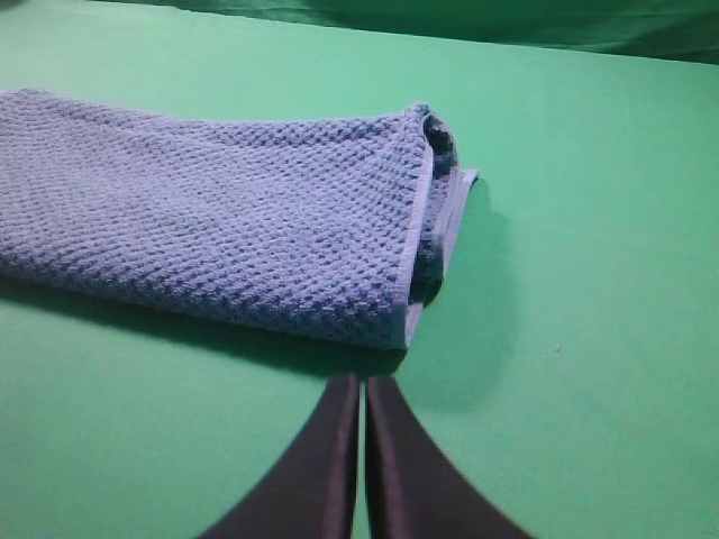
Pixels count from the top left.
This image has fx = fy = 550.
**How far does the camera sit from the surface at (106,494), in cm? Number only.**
23.6

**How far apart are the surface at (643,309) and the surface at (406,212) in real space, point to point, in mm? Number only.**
142

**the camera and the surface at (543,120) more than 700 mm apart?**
no

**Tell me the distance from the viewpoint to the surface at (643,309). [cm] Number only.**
31.0

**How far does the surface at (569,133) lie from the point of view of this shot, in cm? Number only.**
47.2

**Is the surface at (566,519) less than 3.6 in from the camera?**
no

